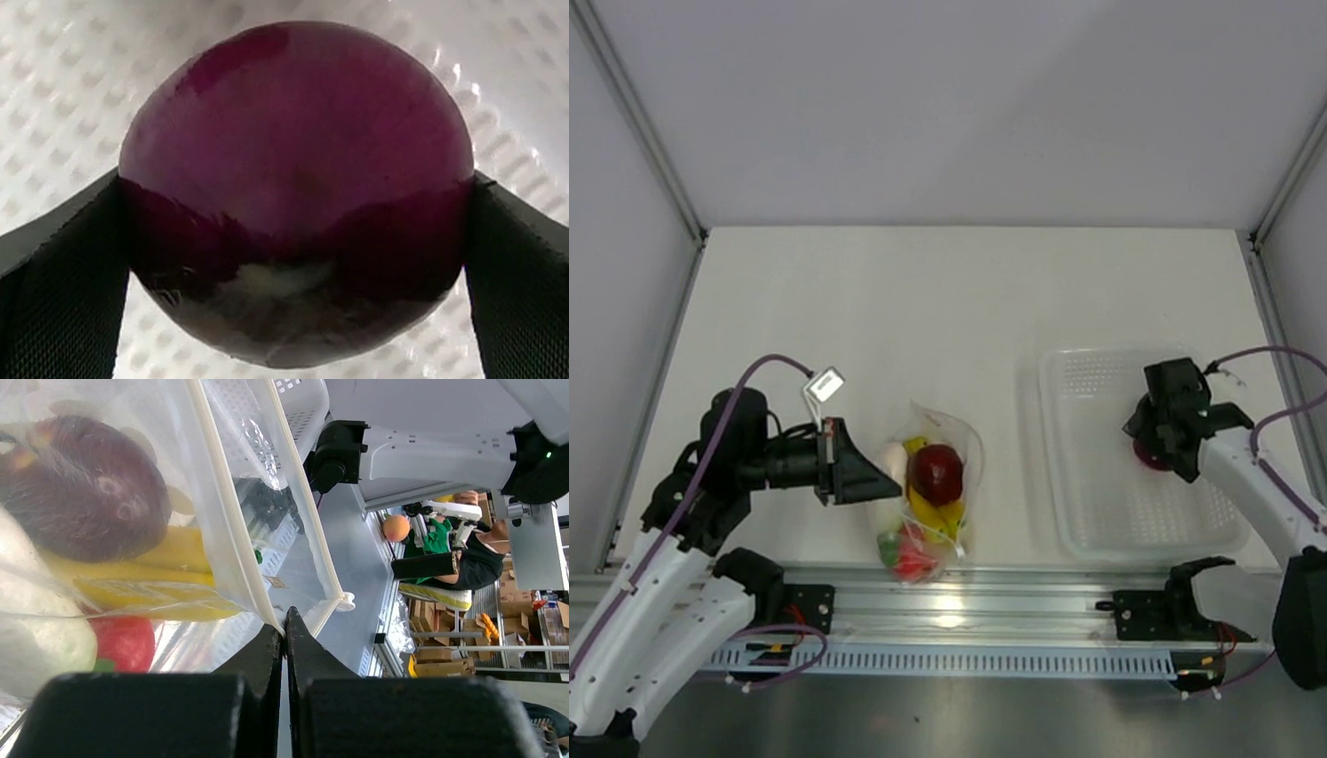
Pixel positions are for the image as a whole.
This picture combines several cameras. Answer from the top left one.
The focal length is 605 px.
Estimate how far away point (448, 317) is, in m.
0.236
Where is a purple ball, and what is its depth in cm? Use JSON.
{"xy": [294, 175], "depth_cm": 11.5}
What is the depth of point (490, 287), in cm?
12.0
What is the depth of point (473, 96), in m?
0.196
